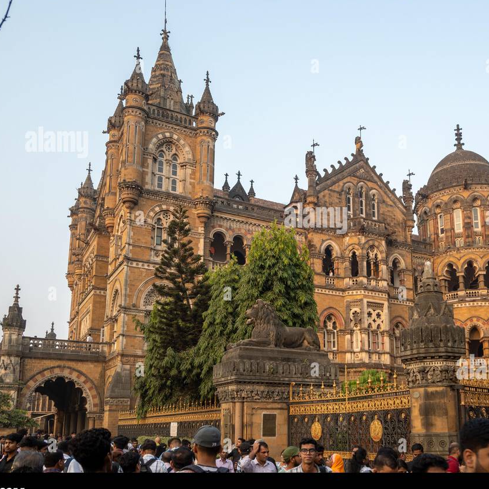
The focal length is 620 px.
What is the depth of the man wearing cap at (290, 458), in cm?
776.6
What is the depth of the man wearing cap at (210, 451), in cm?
440.2
